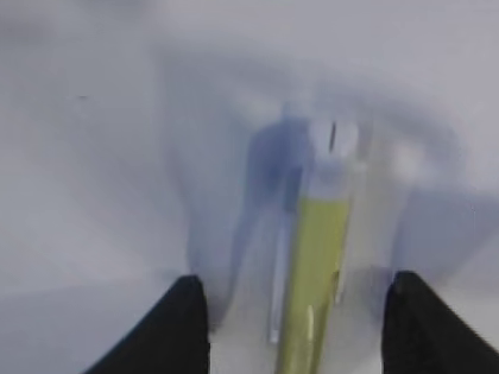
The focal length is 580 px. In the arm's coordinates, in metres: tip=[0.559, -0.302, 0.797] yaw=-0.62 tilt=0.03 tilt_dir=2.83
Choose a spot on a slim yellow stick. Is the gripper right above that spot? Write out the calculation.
Slim yellow stick: pixel (313, 322)
Where the gripper would land: (291, 291)
Offset right in the image ≈ 0.004 m
Offset up in the image ≈ -0.001 m
Image right, in the arm's axes = (cos(yaw), sin(yaw)) = (cos(-0.62), sin(-0.62)) = (0.814, -0.581)
Image up, in the arm's axes = (-sin(yaw), cos(yaw)) = (0.581, 0.814)
Move = offset right × image right + offset up × image up = 0.004 × (0.814, -0.581) + (-0.001) × (0.581, 0.814) = (0.003, -0.003) m
Goal = tip + move = (0.559, -0.302) + (0.003, -0.003) = (0.562, -0.305) m
Distance to move = √(0.003² + (-0.003)²) = 0.004 m
Lined up (within 0.02 m)? 0.004 < 0.02, so yes
